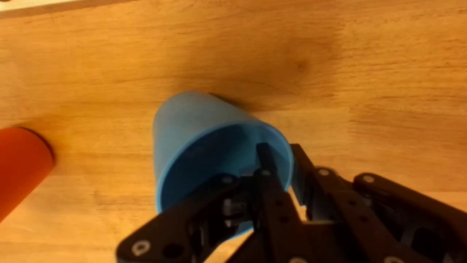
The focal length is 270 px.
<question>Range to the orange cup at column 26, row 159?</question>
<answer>Roughly 22.9 cm.</answer>
